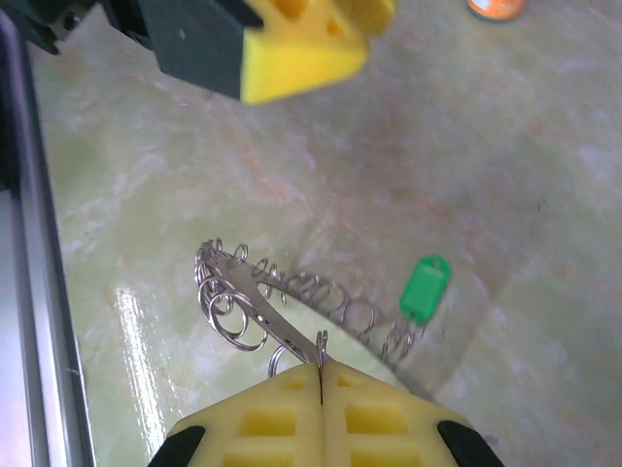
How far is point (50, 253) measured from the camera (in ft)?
0.878

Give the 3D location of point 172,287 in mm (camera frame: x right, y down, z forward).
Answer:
(-95, 36, 253)

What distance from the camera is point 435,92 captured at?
0.323 metres

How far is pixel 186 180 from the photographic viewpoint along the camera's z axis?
0.946 ft

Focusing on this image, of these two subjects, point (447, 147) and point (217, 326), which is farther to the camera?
point (447, 147)

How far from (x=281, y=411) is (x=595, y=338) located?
251 millimetres

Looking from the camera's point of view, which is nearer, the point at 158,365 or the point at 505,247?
the point at 158,365

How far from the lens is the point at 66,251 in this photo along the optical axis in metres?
0.265

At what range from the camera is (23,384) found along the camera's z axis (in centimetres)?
23.1

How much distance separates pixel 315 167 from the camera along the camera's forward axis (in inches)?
11.50

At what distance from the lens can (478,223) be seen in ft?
0.890

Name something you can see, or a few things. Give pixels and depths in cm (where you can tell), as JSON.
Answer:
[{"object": "keyring", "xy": [264, 313]}, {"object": "pale green mottled table", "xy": [146, 175], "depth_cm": 29.0}]

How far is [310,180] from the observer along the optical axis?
0.943 ft

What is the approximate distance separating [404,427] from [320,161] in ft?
0.807

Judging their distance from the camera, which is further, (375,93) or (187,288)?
(375,93)

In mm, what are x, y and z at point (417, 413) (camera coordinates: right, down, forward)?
(18, 32, 66)

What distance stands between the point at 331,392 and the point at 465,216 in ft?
0.755

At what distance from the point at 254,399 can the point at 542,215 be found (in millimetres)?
272
